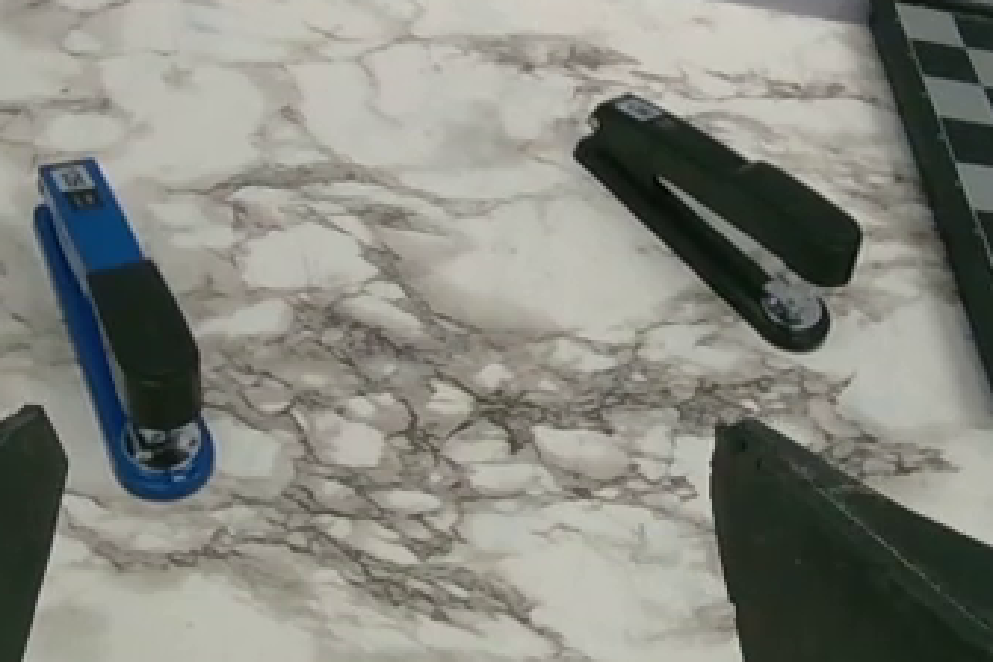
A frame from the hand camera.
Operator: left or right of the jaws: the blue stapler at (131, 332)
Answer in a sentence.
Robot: To grasp the blue stapler at (131, 332), the jaws have to slide left.
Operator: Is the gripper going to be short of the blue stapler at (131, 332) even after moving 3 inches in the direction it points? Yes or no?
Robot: yes
